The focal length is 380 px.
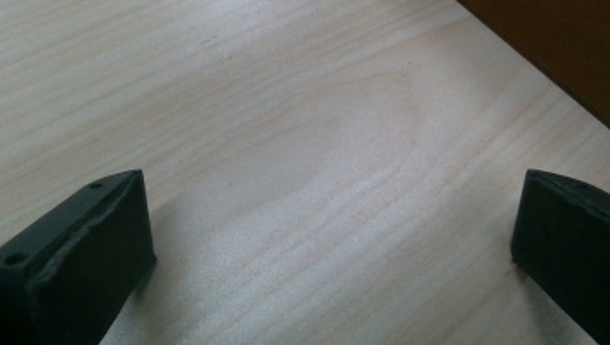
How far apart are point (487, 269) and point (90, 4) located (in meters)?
0.157

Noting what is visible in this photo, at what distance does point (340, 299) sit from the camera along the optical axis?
9.5cm

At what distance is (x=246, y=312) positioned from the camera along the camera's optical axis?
0.306 feet

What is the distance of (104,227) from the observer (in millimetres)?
68

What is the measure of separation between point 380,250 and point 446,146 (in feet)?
0.125

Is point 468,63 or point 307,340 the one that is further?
point 468,63

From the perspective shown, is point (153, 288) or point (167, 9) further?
point (167, 9)

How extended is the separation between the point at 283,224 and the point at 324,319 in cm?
2.6

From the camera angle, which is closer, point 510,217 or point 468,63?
point 510,217

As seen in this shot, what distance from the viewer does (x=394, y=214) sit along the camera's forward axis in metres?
0.104

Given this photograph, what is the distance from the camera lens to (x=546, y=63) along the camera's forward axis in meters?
0.122

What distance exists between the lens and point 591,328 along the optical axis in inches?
2.84

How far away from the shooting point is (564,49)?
0.115 meters

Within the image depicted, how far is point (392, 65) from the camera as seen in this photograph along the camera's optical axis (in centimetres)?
12.5

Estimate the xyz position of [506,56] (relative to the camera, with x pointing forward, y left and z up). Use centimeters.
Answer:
(12.8, -6.8, 3.9)

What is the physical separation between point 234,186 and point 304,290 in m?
0.034

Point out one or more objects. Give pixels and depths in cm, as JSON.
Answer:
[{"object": "box", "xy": [584, 30], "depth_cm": 10.8}]

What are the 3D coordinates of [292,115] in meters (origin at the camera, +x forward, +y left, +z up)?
(0.116, 0.004, 0.018)
